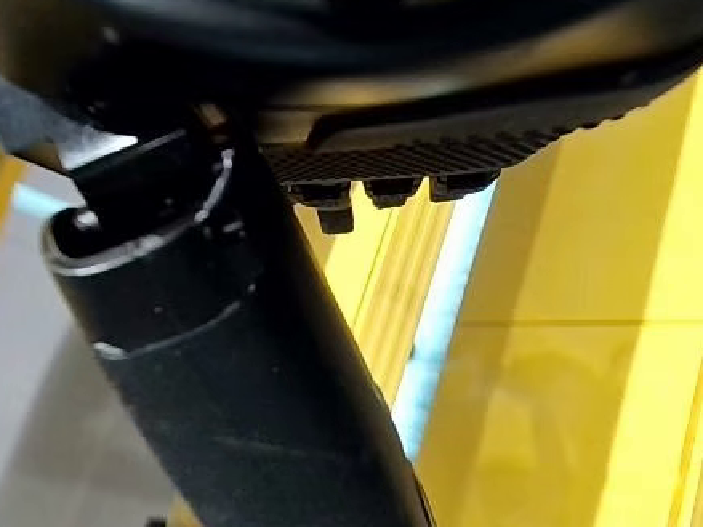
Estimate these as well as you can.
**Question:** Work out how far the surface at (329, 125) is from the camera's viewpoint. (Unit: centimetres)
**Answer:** about 6.6cm

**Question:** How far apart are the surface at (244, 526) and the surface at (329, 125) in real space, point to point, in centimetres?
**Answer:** about 5.9cm

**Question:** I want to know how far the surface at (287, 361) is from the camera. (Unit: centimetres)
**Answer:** about 6.4cm

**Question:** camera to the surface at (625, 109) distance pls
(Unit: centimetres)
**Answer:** about 7.4cm

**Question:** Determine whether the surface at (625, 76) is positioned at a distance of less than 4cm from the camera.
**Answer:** nope

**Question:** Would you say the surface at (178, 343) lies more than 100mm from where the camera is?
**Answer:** nope

